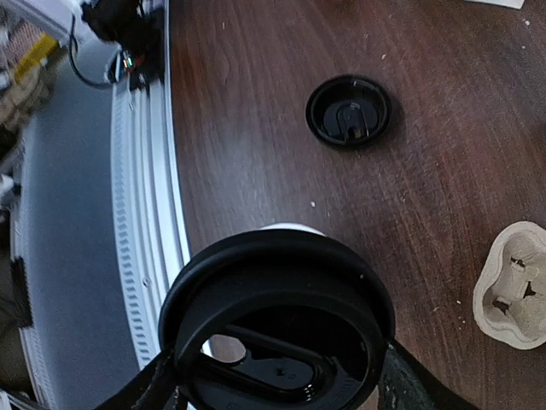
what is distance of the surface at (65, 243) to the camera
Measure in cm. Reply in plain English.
The surface at (65, 243) lies at roughly 41.7 centimeters from the camera.

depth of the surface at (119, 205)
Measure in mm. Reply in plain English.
Measured from the camera, the surface at (119, 205) is 381 millimeters away.

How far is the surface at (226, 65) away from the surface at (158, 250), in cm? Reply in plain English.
In the real scene, the surface at (226, 65) and the surface at (158, 250) are separated by 26.4 centimeters, point to point.

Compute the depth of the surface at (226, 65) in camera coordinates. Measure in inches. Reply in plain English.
The camera is separated from the surface at (226, 65) by 14.4 inches.

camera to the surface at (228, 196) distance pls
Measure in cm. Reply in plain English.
Along the camera's viewing axis, the surface at (228, 196) is 32.9 centimeters out.

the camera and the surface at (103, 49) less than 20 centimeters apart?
No.

